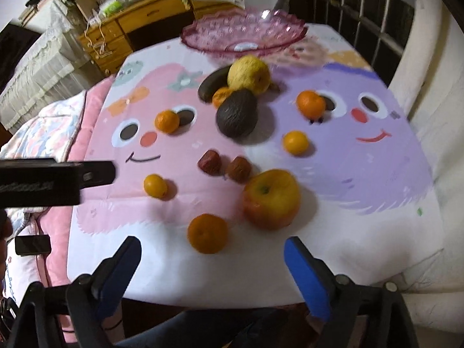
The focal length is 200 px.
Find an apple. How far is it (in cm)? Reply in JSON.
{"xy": [271, 196], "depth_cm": 18.2}
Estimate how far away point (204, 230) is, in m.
0.20
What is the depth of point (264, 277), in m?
0.20
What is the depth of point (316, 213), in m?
0.21
